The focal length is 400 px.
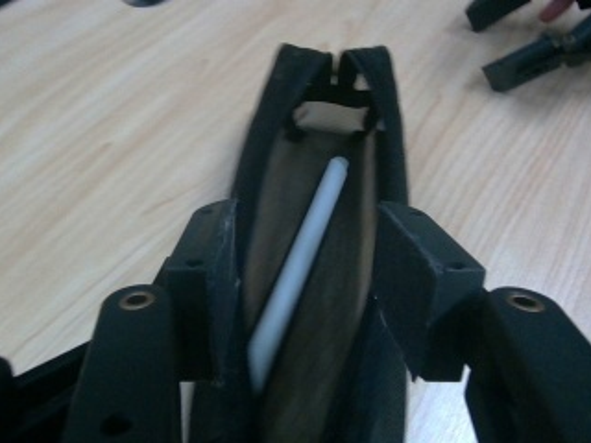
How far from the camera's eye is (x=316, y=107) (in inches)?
10.56

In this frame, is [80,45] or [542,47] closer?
[542,47]

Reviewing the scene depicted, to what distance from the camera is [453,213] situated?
0.235 meters

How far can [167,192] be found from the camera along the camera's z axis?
0.235 metres

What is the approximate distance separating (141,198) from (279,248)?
8.9 centimetres

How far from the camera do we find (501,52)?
31.0 cm

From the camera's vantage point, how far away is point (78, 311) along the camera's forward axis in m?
0.197

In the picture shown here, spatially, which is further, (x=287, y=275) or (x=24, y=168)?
(x=24, y=168)

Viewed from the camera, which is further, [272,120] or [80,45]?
[80,45]

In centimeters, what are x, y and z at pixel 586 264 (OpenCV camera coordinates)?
(15.4, 2.3, 22.2)

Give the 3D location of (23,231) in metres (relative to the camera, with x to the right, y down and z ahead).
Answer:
(-0.156, 0.006, 0.219)

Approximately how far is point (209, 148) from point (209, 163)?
12 millimetres

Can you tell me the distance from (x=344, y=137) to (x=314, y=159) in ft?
0.089

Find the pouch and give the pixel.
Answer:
(263, 157)

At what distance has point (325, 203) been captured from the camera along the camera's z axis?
0.230 m

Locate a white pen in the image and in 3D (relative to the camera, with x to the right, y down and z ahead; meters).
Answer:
[303,250], at (0.004, 0.015, 0.214)

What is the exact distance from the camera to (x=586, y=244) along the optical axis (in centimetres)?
22.8

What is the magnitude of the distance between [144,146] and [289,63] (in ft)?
0.363

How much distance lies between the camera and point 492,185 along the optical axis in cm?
24.6
